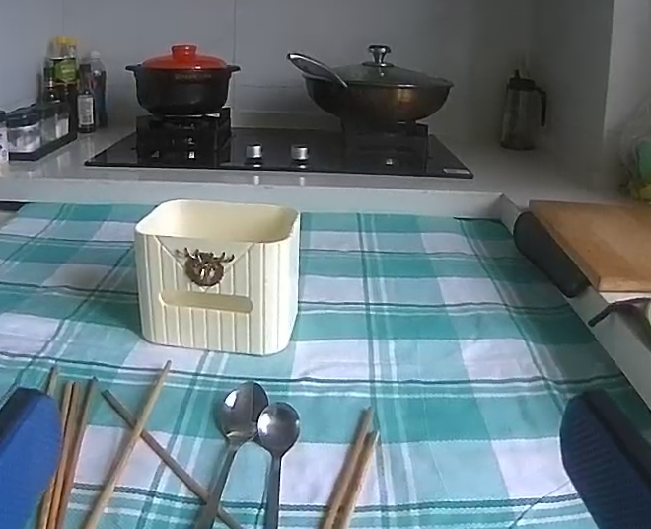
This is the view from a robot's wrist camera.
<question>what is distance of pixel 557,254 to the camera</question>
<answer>30.0 inches</answer>
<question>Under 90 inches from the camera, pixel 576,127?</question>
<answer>Yes</answer>
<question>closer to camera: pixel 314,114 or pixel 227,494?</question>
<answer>Pixel 227,494</answer>
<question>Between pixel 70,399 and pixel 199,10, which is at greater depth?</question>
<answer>Pixel 199,10</answer>
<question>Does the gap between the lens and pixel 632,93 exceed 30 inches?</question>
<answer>Yes</answer>
